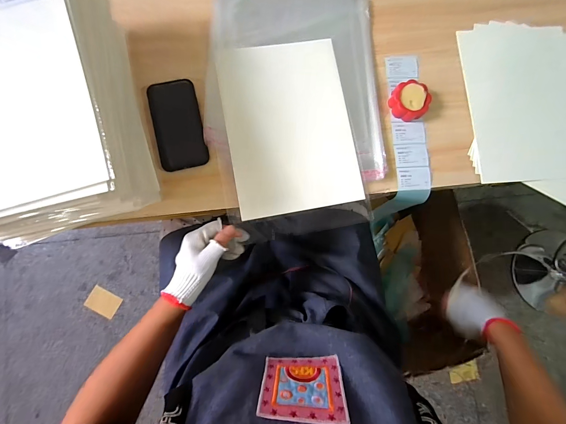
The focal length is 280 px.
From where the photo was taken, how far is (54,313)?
1.170 meters

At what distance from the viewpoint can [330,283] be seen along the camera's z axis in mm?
531

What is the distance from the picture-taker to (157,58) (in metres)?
0.463

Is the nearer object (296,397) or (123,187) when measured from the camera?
(296,397)

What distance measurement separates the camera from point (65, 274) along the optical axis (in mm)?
1178

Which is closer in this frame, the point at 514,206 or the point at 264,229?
the point at 264,229

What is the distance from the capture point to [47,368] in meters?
1.139

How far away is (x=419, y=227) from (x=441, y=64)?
0.639m

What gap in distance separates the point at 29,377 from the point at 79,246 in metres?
0.553

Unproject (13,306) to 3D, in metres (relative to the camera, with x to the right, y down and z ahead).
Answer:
(-1.124, 0.393, 1.160)

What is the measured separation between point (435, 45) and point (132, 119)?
553mm

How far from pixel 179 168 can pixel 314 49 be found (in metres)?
0.315

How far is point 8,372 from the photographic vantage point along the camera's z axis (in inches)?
44.40

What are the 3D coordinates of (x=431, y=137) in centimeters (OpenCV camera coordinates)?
(27.7, -14.0, 52.0)

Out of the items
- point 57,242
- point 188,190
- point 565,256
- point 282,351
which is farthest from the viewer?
point 565,256

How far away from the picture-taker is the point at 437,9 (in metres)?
0.528

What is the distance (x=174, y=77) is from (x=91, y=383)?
1.501ft

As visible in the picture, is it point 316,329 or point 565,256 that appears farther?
point 565,256

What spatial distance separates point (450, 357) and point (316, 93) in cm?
81.0

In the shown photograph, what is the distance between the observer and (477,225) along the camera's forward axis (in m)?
1.389

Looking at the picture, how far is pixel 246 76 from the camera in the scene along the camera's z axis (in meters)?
0.473

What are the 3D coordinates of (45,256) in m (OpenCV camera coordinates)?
(-0.995, 0.187, 1.167)

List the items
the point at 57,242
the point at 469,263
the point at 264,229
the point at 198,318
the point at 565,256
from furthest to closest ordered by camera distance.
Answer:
the point at 565,256, the point at 57,242, the point at 469,263, the point at 264,229, the point at 198,318
